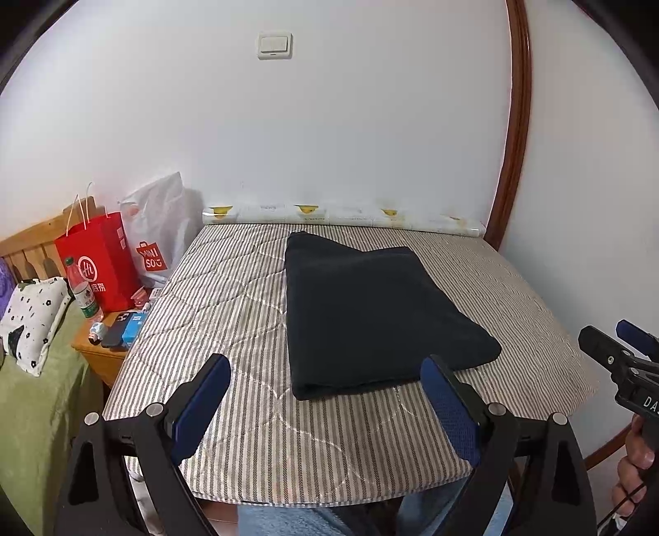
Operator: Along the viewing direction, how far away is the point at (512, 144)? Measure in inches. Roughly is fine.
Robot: 22 inches
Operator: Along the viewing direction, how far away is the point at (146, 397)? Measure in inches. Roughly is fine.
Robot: 10 inches
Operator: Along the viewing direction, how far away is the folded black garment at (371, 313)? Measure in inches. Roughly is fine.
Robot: 15 inches
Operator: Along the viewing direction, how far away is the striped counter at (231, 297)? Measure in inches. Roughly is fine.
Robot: 17 inches
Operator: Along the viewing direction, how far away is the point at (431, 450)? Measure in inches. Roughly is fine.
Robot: 9 inches
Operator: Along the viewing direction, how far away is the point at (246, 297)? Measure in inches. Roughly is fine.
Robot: 17 inches
